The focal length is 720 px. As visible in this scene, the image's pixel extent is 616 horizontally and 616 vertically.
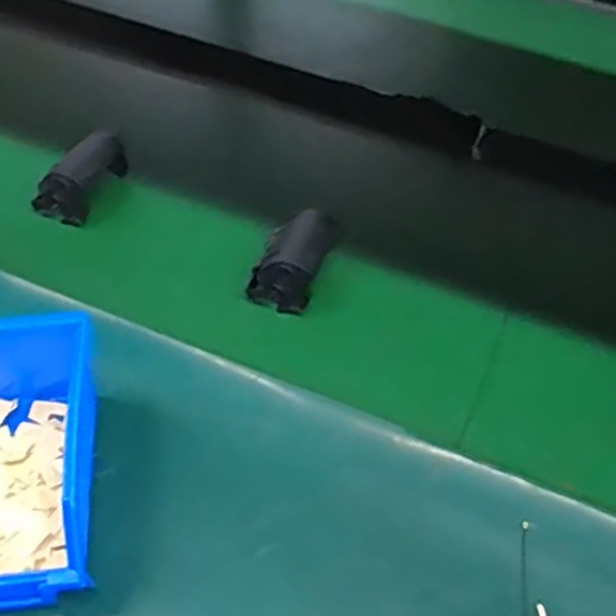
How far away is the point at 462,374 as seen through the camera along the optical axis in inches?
19.13

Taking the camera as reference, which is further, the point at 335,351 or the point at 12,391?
the point at 335,351

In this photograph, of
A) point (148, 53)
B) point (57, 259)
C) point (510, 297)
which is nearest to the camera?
point (57, 259)

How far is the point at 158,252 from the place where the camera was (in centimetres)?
53.0

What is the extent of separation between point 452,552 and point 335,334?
0.175 meters

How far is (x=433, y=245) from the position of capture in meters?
0.678

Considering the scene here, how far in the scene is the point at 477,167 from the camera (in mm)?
651

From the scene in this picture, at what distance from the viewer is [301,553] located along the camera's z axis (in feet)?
1.286

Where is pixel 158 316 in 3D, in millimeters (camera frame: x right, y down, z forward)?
(-105, 6, 509)

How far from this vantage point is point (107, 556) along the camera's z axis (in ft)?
1.286

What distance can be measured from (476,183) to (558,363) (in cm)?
22.5

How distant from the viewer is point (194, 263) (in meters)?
0.524

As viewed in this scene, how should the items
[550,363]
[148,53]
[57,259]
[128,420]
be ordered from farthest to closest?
[148,53], [57,259], [550,363], [128,420]

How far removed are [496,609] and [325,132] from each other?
48.2cm

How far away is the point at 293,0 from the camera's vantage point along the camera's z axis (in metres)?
0.832

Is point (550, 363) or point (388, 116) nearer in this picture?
point (550, 363)

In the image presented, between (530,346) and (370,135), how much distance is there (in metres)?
0.293

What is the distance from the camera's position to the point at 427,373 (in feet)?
1.600

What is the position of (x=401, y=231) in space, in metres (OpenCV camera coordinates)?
(0.090, -0.073, 0.692)

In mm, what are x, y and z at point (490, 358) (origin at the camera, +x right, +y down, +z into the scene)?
(126, 35, 491)

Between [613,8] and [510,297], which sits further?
[613,8]

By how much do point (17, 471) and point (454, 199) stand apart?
0.439m

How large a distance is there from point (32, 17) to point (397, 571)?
0.696 m
